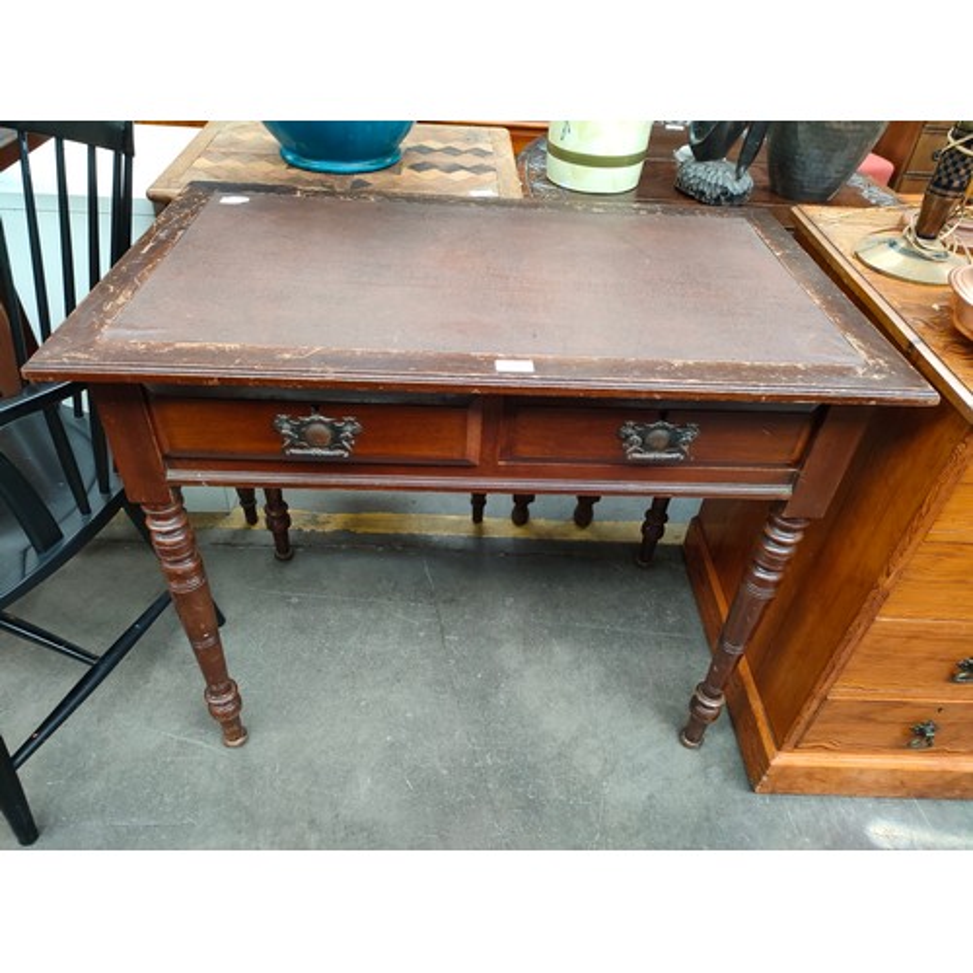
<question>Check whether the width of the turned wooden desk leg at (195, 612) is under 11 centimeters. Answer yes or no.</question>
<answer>yes</answer>
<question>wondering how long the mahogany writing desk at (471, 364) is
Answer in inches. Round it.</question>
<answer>My estimate is 45 inches.</answer>
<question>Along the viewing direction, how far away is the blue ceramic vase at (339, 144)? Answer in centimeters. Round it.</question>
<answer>166 centimeters from the camera.</answer>
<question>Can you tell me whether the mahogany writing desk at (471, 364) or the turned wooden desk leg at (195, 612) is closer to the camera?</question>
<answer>Should be the mahogany writing desk.</answer>
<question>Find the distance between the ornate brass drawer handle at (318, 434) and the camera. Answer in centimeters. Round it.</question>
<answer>Roughly 123 centimeters from the viewpoint.</answer>
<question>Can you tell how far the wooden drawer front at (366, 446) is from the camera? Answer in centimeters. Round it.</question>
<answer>127 centimeters from the camera.</answer>
